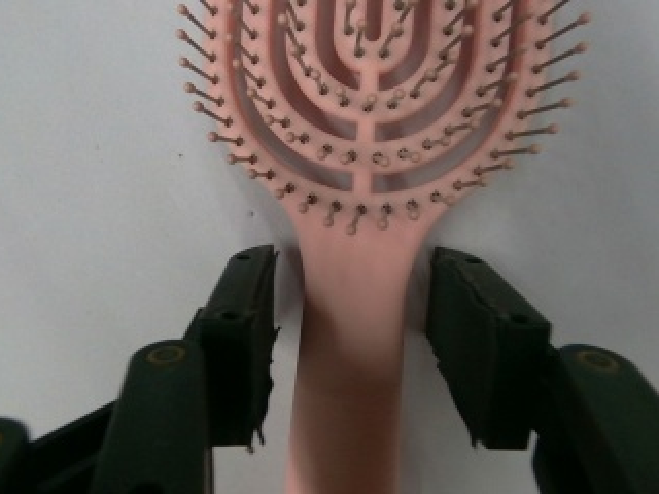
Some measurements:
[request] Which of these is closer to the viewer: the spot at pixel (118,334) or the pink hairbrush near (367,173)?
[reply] the pink hairbrush near (367,173)
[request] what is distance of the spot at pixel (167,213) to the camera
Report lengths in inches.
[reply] 4.2 inches
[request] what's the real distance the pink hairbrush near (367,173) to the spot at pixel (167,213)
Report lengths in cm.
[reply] 5.5 centimeters
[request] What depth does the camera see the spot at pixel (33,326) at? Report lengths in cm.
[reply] 11.3 centimeters
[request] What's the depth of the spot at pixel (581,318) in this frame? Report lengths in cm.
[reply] 10.7 centimeters
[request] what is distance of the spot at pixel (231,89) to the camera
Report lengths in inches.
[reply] 3.5 inches
